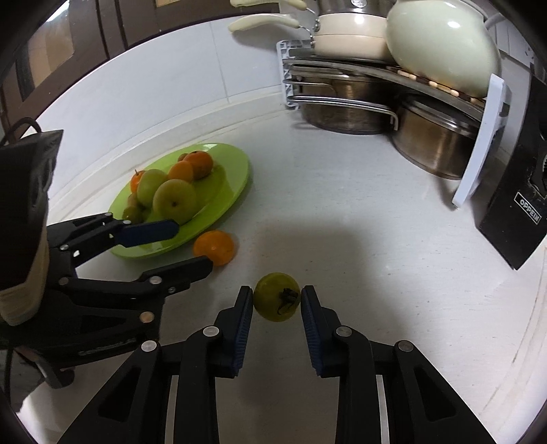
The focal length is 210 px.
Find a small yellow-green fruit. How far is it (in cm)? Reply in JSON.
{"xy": [277, 296], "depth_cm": 11.4}
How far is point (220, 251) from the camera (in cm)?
16.6
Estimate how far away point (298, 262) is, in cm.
17.6
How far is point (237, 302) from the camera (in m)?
0.102
